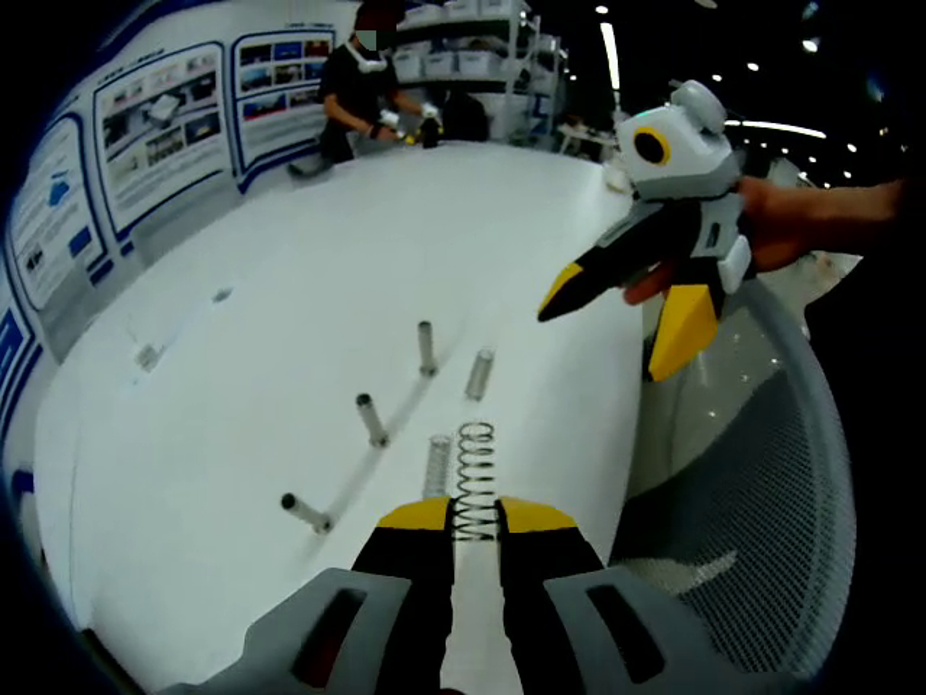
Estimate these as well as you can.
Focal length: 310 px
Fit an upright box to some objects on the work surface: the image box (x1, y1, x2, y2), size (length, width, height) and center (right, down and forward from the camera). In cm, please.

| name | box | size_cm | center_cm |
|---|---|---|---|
| metal peg | [281, 494, 333, 534] | [1.4, 1.2, 5.9] | [-10.1, 11.0, 16.2] |
| metal peg | [356, 394, 389, 447] | [1.4, 1.0, 5.8] | [-6.6, 5.8, 21.6] |
| metal peg | [418, 321, 438, 378] | [1.3, 0.7, 5.7] | [-3.1, 0.5, 27.0] |

